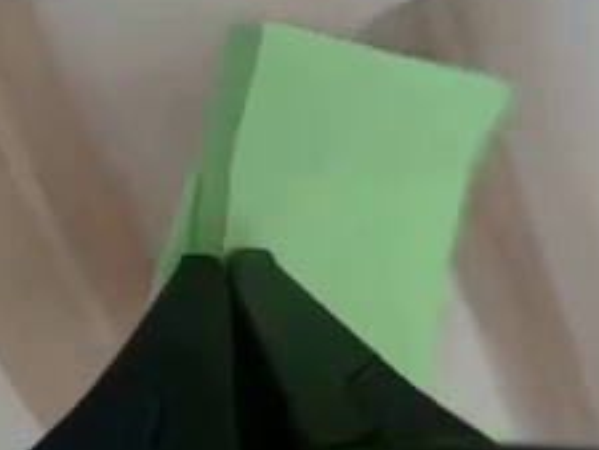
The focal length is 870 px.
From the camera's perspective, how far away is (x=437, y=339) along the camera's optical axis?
0.626 feet

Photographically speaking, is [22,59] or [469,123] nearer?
[22,59]

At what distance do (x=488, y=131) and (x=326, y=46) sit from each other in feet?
0.138

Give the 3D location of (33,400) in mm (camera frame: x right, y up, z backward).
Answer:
(-51, -34, -162)

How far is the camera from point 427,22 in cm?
16.9

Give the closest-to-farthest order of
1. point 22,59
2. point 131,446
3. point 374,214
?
point 131,446, point 22,59, point 374,214

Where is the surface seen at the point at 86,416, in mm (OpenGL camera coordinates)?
(-16, -14, -65)

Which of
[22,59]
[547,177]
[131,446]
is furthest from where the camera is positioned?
[547,177]

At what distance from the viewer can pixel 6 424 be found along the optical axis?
16.1 centimetres

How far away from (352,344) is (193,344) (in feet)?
0.048

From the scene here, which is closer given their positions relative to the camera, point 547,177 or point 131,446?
point 131,446

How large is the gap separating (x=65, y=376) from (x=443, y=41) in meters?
0.097

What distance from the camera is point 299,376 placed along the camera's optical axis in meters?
0.074

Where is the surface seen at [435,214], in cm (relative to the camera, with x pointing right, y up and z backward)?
(2.6, 0.2, -17.9)

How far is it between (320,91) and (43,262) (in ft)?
0.194

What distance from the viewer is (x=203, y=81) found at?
0.512 feet

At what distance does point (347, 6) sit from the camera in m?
0.162

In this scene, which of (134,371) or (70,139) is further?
(70,139)

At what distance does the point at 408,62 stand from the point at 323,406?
10.8 centimetres

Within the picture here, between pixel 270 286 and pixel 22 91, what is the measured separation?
0.238 ft

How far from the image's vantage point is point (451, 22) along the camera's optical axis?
171 millimetres

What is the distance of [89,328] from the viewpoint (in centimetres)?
16.2

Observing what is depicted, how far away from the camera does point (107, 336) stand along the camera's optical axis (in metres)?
0.163
